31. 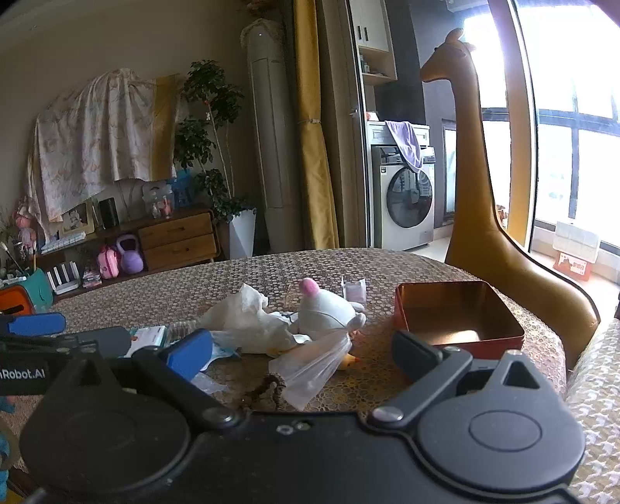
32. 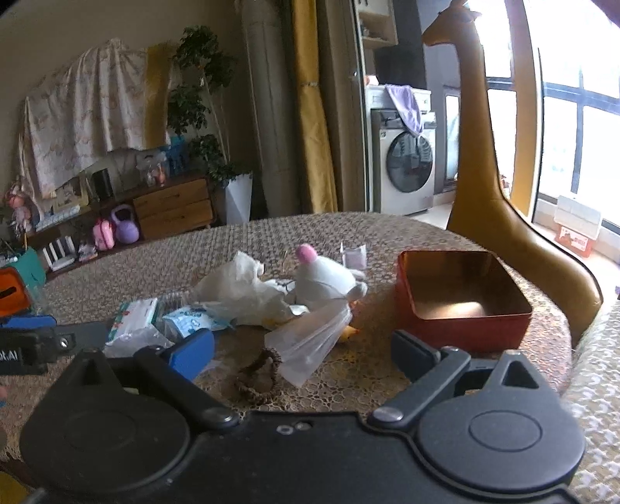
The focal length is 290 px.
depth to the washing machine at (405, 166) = 1.9 m
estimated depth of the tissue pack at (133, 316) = 0.4 m
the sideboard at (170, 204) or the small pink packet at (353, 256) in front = The small pink packet
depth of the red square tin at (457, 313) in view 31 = 0.5 m
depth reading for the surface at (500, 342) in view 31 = 0.3 m
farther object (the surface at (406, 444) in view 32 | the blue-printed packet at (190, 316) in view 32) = The blue-printed packet at (190, 316) in view 32
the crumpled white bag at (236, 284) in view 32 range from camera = 0.4 m
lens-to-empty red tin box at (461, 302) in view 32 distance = 0.4 m
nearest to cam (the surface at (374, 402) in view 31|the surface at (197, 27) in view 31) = The surface at (374, 402) in view 31
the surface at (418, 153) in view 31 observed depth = 1.8 m
